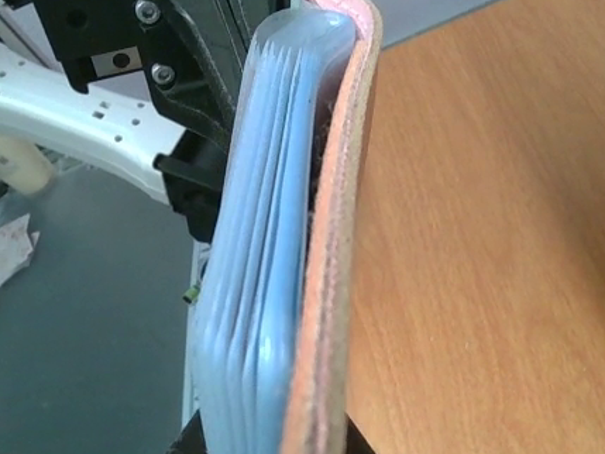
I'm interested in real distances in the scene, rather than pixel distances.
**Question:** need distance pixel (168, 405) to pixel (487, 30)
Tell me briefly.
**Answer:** The distance from pixel (168, 405) to pixel (487, 30) is 0.474 metres.

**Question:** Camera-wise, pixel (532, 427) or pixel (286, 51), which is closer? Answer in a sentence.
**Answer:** Comparing pixel (532, 427) and pixel (286, 51), the smaller distance from the camera belongs to pixel (286, 51).

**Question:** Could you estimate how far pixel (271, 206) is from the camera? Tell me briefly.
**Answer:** The distance between the lens and pixel (271, 206) is 0.065 metres.

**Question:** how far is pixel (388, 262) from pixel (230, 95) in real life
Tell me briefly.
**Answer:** As the crow flies, pixel (230, 95) to pixel (388, 262) is 0.349 metres.

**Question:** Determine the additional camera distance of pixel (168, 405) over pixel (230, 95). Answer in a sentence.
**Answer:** The camera's distance to pixel (168, 405) is greater than its distance to pixel (230, 95) by 0.334 metres.

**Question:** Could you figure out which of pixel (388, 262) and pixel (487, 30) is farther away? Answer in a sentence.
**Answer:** Checking pixel (388, 262) against pixel (487, 30), the farther from the camera turns out to be pixel (487, 30).

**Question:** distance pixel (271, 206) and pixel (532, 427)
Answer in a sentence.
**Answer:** A straight line from pixel (271, 206) to pixel (532, 427) would be 0.336 metres long.

